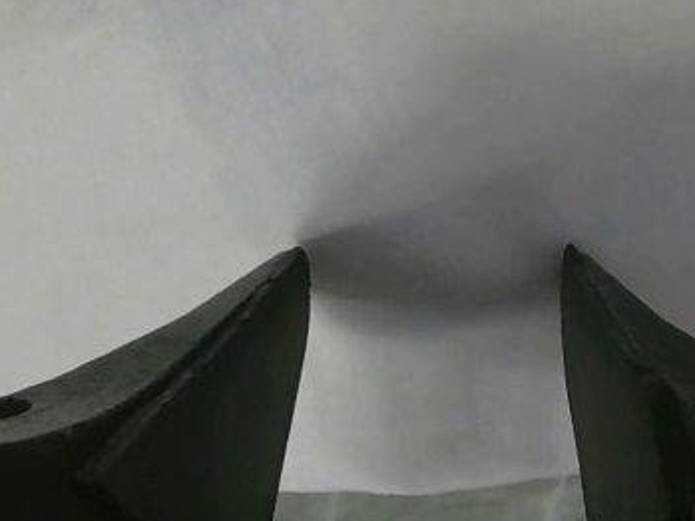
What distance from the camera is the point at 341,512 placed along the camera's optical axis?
204 millimetres

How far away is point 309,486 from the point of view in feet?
0.661

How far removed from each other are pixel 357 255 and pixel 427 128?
3.3 cm

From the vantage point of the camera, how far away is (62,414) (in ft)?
0.264

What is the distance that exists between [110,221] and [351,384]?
0.062 meters

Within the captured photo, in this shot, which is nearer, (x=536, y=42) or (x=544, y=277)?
(x=536, y=42)

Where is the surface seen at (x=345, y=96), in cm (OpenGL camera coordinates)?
(0.0, 3.0, -14.1)

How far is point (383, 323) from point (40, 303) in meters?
0.081

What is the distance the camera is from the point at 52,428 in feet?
0.242

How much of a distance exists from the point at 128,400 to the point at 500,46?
82 mm

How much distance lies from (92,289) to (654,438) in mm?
140

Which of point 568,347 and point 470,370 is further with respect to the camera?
point 470,370

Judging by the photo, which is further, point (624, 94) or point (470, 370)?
point (470, 370)

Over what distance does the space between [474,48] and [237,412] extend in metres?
0.069

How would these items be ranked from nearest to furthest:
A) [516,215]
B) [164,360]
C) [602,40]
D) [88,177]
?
1. [164,360]
2. [602,40]
3. [516,215]
4. [88,177]

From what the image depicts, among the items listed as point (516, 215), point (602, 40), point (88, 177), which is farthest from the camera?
point (88, 177)

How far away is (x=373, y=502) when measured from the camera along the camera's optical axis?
7.82 inches

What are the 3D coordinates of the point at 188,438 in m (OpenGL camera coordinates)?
(-0.017, -0.019, -0.091)

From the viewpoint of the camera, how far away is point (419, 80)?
136 millimetres

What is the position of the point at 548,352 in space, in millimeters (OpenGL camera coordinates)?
(42, -19, -160)

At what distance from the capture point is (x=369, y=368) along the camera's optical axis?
17.6 centimetres

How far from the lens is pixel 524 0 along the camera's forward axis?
4.83 inches

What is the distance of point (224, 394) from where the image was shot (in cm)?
10.3
